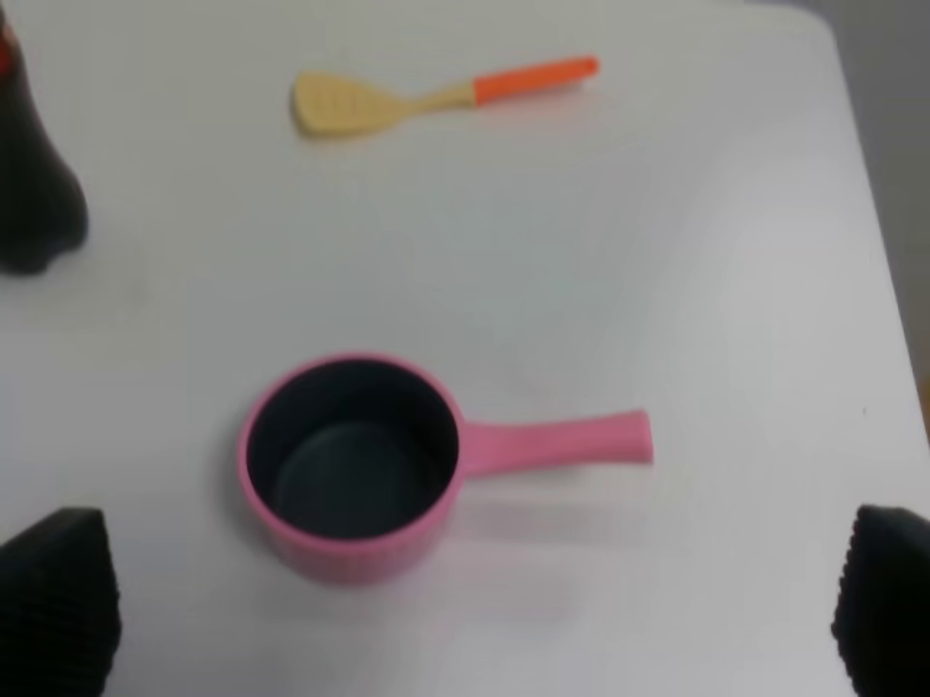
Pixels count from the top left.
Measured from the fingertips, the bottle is 0.37 metres away.
